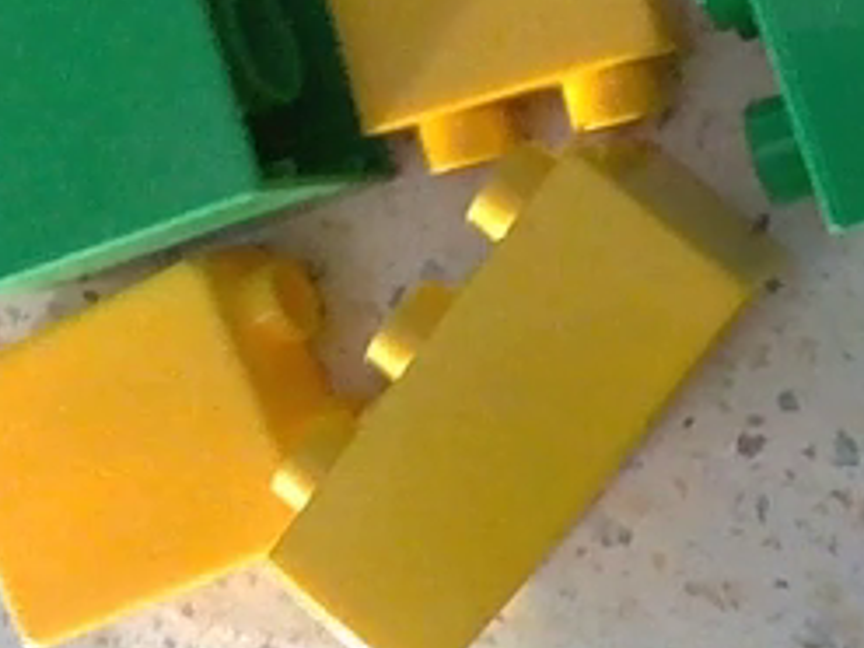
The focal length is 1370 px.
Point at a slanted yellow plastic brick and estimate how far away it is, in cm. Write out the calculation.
Pixel: (519, 415)
Edge pixels: (398, 308), (611, 479)
Span in pixels = sqrt((611 - 398)^2 + (479 - 308)^2) = 273 px
True span ≈ 2.5 cm
Depth = focal length * true span / span in pixels = 1370 * 2.5 / 273 = 12.5 cm
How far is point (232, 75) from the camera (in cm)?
12.8
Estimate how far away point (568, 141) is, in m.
0.14
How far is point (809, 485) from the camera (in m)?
0.14
